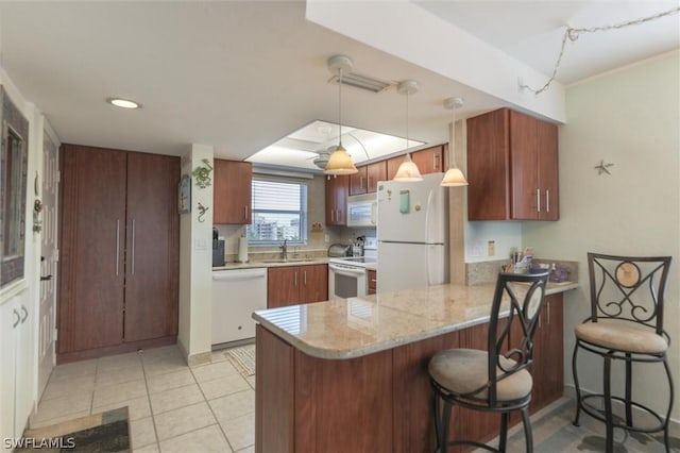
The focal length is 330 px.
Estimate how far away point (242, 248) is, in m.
4.31
